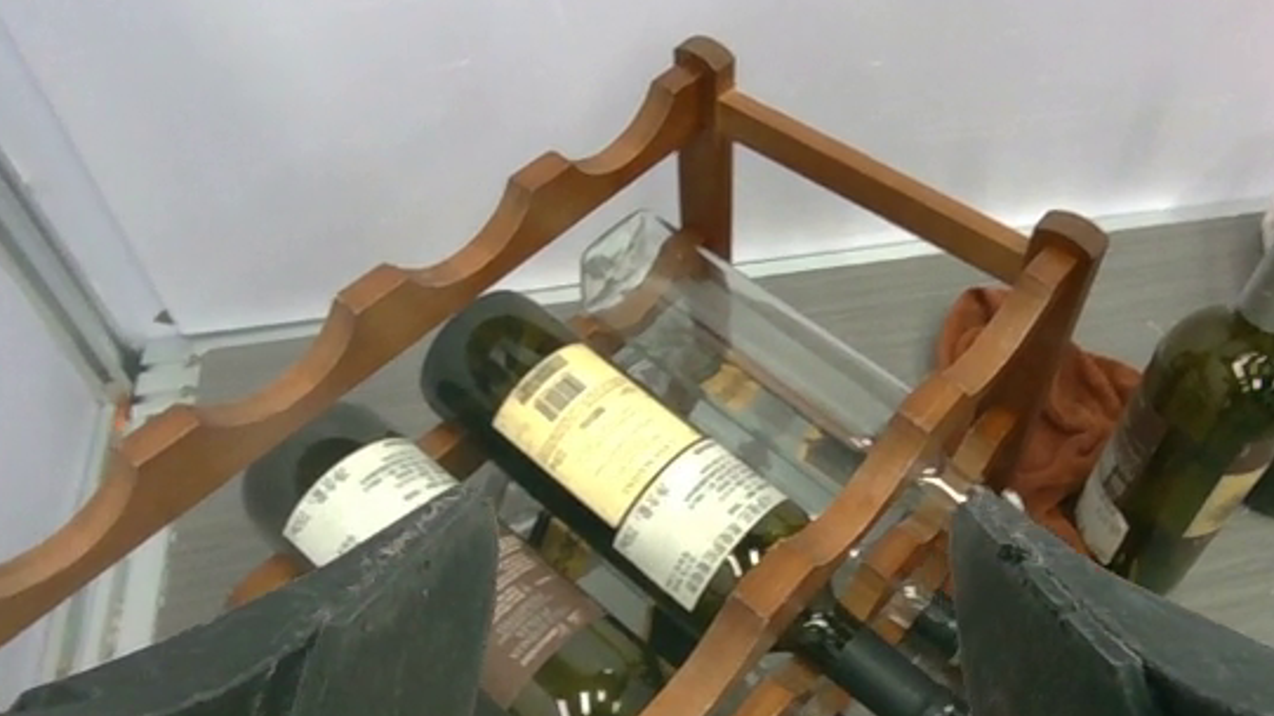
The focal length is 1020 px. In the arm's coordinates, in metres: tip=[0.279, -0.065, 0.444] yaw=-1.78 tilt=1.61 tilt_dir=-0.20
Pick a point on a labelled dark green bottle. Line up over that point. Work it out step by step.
Labelled dark green bottle: pixel (629, 476)
Where the gripper would land: below the picture
Error right in the picture: about -0.039 m
Error up in the picture: about 0.180 m
Picture right, in the arm's axes = (cos(yaw), sin(yaw)) = (cos(-1.78), sin(-1.78)) = (-0.208, -0.978)
Picture up, in the arm's axes = (-sin(yaw), cos(yaw)) = (0.978, -0.208)
Move = error right * picture right + error up * picture up = -0.039 * (-0.208, -0.978) + 0.180 * (0.978, -0.208) = (0.184, 0.001) m
Target = tip + move = (0.279, -0.065) + (0.184, 0.001) = (0.463, -0.064) m
Distance to move = sqrt(0.184^2 + 0.001^2) = 0.184 m
Lined up before the move (within 0.02 m)? 0.184 >= 0.02, so no
